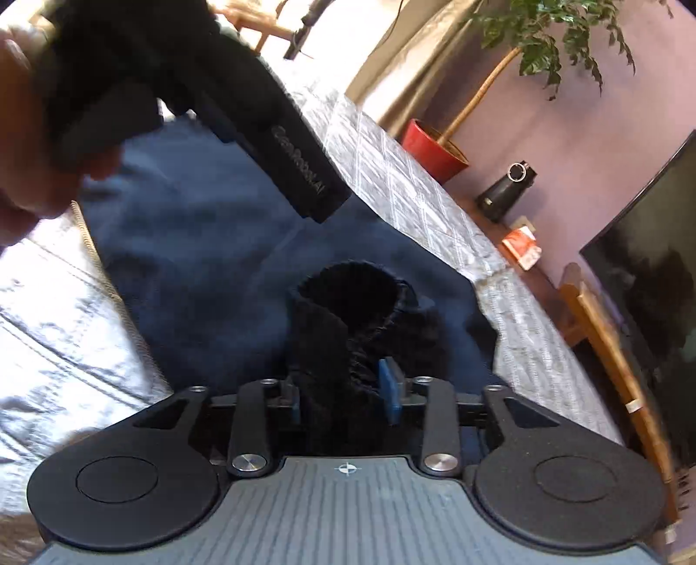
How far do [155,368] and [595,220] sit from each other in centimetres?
126.9

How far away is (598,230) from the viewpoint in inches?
35.16

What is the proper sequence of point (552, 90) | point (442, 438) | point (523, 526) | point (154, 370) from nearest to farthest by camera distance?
point (523, 526)
point (442, 438)
point (154, 370)
point (552, 90)

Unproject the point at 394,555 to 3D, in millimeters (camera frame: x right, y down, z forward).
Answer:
(7, 38, 35)

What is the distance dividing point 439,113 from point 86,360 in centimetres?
136.4

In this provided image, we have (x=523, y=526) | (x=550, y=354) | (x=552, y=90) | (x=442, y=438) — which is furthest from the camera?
(x=552, y=90)

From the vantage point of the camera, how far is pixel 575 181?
2.965 feet

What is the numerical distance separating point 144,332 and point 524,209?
1239 millimetres

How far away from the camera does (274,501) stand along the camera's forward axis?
1.82 inches

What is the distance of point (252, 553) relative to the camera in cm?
3.5

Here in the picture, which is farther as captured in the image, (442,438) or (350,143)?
(350,143)

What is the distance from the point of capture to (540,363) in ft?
1.094

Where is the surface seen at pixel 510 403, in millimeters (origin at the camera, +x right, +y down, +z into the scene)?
(46, 31, 79)

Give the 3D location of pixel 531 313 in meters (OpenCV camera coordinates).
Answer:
(0.254, 0.028, 0.401)

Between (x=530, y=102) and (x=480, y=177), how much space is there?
0.376m

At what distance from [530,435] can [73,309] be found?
0.225 m

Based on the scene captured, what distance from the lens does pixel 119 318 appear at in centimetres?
15.7

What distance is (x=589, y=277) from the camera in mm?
802

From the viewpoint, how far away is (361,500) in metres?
0.047

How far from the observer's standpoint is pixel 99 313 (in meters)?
0.153

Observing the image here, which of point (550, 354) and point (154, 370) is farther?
point (550, 354)

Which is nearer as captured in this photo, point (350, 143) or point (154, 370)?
point (154, 370)

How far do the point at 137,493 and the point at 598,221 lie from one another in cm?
128.9
